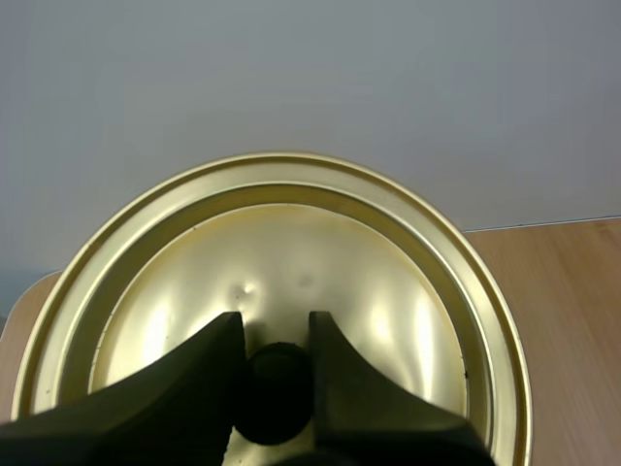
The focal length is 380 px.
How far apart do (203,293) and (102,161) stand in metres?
0.149

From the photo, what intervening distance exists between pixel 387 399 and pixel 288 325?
0.079 meters

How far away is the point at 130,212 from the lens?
0.144 metres

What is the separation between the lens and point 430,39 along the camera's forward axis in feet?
0.593

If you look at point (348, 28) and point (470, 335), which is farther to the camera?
point (348, 28)

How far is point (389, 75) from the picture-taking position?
197 millimetres

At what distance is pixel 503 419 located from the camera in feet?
0.399

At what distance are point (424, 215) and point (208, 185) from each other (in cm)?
8.5

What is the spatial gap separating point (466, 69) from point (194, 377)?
19.5 cm

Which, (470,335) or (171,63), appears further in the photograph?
(171,63)

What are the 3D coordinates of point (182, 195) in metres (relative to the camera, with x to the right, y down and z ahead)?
(-0.053, -0.014, 0.148)

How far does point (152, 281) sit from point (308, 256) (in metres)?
0.061

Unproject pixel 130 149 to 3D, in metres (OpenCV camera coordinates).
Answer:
(-0.115, -0.051, 0.232)

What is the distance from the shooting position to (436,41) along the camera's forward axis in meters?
0.181

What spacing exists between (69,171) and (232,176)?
0.529 ft

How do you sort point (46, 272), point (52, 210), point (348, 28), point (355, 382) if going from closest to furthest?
point (355, 382) < point (348, 28) < point (52, 210) < point (46, 272)

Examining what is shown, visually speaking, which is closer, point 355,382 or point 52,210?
point 355,382

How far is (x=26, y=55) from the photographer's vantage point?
0.172 metres

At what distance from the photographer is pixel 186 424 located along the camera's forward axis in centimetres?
7.8

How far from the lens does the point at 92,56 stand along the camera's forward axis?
0.175 metres

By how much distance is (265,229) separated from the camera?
0.152 metres

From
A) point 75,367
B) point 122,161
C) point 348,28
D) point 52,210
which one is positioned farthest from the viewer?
point 52,210

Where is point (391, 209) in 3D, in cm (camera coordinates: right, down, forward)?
(2.8, -0.9, 14.5)
